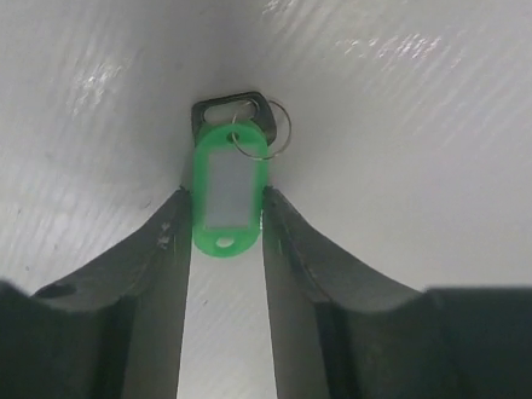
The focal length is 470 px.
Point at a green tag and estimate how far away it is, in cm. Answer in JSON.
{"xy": [230, 183], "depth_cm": 14.2}
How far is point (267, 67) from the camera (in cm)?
13.3
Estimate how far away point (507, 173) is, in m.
0.157
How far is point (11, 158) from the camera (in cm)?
14.1
